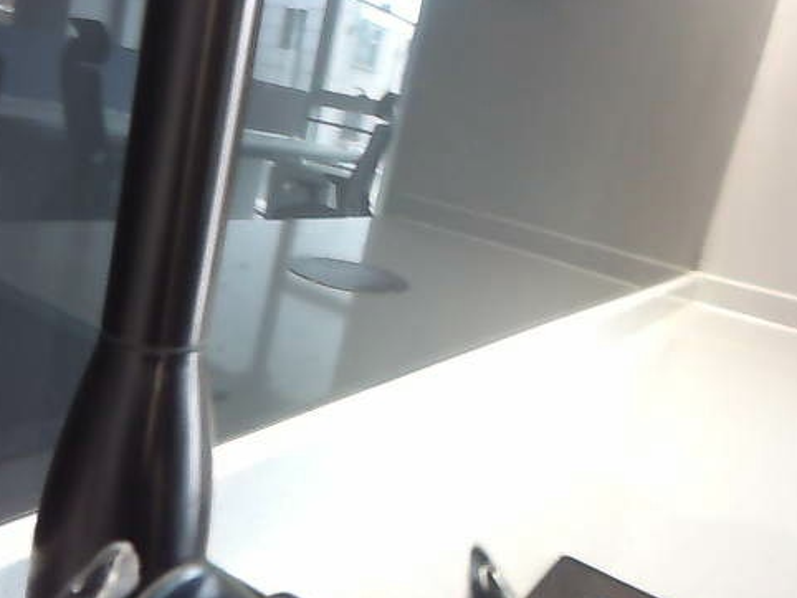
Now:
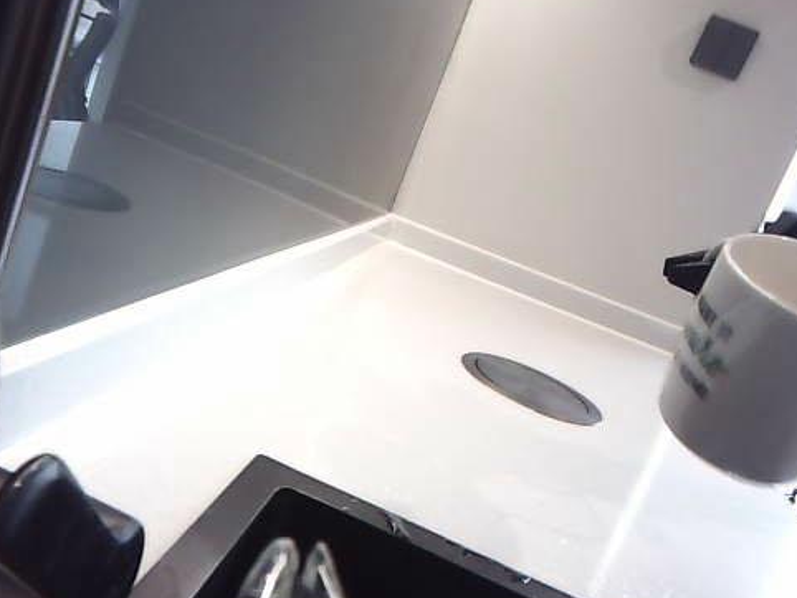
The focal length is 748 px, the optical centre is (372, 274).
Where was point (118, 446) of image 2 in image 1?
[395, 541]
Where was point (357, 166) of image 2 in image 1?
[650, 216]
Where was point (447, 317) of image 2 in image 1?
[789, 386]
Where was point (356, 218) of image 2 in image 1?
[652, 281]
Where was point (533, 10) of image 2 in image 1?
out of view
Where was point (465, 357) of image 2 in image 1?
out of view
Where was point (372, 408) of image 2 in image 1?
[706, 500]
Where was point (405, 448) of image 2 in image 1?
[760, 553]
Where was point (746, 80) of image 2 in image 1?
out of view
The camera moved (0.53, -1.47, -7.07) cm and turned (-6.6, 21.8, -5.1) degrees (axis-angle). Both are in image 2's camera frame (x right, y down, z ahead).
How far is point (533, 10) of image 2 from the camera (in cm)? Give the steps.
In image 1: out of view, so can't triangulate
Depth ≈ 126.6 cm
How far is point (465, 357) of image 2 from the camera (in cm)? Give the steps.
In image 1: out of view, so can't triangulate
Depth ≈ 86.3 cm
